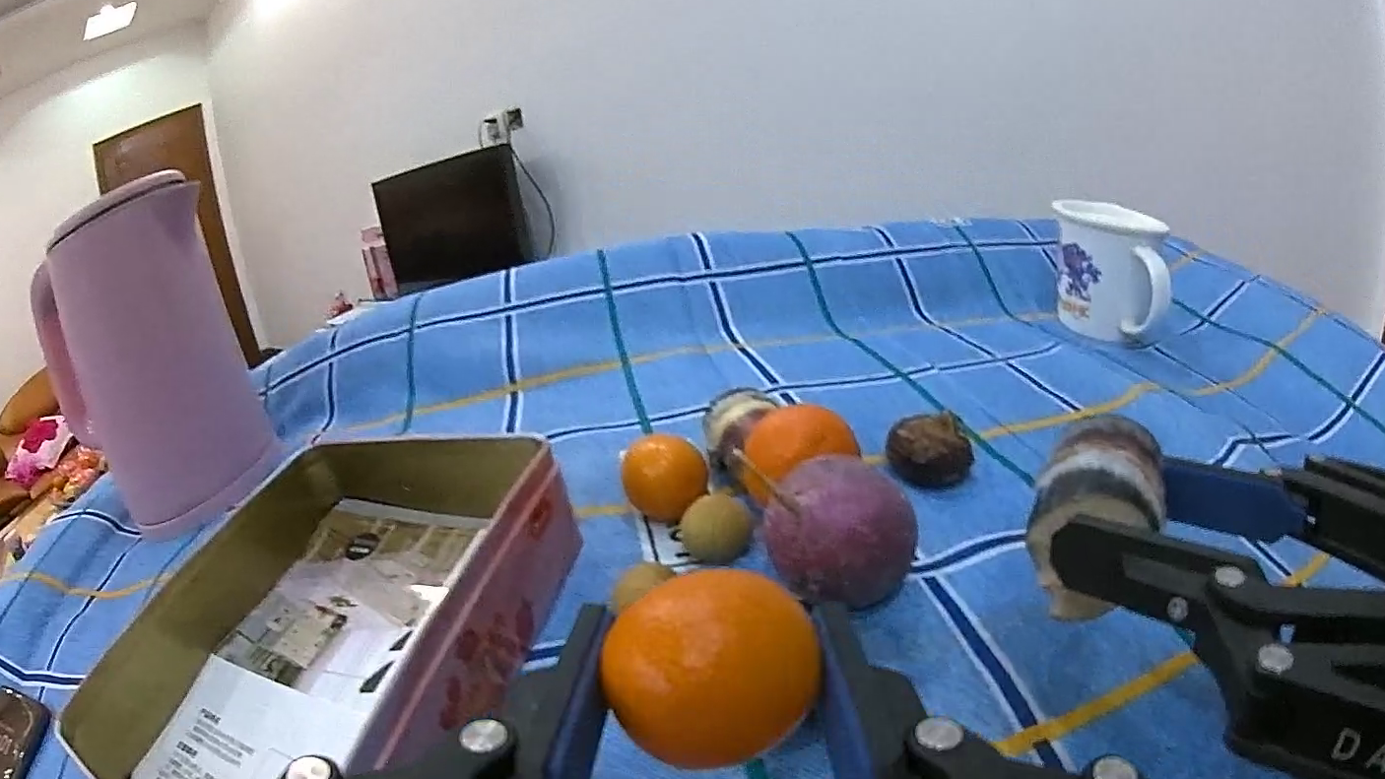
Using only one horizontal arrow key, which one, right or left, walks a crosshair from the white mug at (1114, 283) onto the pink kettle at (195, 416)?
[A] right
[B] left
[B]
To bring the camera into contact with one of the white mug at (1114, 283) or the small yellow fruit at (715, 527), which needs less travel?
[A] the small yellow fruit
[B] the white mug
[A]
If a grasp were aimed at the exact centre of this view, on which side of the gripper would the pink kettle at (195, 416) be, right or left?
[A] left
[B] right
[A]
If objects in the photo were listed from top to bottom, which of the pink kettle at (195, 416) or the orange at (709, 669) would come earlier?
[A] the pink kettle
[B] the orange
[A]
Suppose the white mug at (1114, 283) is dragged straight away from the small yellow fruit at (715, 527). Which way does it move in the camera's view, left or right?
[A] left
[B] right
[B]
